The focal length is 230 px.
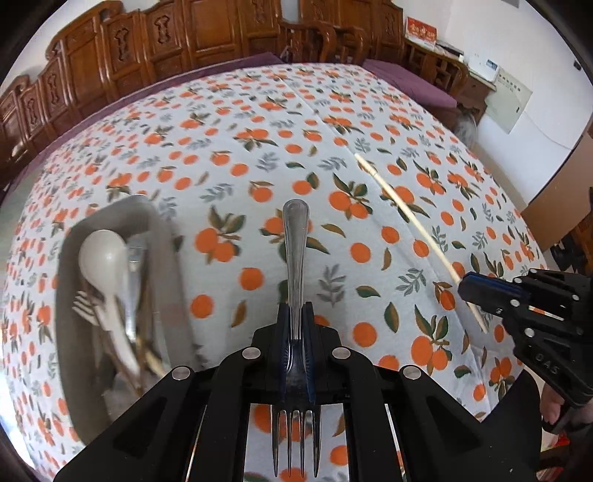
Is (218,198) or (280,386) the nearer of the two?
(280,386)

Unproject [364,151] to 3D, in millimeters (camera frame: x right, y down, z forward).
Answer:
(94, -139, 283)

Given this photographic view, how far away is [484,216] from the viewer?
24.7 centimetres

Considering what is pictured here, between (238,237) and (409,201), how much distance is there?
199 mm

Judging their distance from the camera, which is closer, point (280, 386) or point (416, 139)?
point (280, 386)

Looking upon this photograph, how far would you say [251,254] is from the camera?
0.661 feet

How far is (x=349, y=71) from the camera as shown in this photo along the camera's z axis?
1.569ft

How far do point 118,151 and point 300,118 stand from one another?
320mm

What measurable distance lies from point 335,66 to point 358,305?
66.1 centimetres

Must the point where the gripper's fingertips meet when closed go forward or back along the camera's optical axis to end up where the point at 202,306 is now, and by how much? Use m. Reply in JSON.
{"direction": "forward", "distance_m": 0.046}

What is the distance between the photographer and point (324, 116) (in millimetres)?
322

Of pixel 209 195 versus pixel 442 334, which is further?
pixel 209 195

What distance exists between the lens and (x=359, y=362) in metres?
0.07

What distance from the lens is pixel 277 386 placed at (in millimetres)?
68

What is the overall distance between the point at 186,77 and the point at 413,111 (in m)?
0.94

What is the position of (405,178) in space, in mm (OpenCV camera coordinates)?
(143, -97, 263)

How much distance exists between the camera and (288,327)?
0.327 ft

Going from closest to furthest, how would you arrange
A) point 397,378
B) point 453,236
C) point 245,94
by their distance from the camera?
1. point 397,378
2. point 453,236
3. point 245,94

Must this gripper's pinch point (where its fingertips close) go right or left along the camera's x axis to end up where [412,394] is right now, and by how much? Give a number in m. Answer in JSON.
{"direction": "right", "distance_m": 0.037}

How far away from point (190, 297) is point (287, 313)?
4.40 inches

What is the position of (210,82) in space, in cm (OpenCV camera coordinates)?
(-20.7, -40.9, 40.6)

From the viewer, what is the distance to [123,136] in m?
0.30

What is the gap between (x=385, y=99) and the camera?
39.0cm

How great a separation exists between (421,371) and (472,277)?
0.385 feet

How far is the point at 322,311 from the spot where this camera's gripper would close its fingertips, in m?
0.06

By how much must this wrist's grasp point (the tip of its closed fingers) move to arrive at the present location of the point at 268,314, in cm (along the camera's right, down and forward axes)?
(-2.2, 1.5, 4.7)

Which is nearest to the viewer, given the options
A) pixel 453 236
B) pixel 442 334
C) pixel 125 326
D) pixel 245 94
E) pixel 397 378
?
pixel 397 378
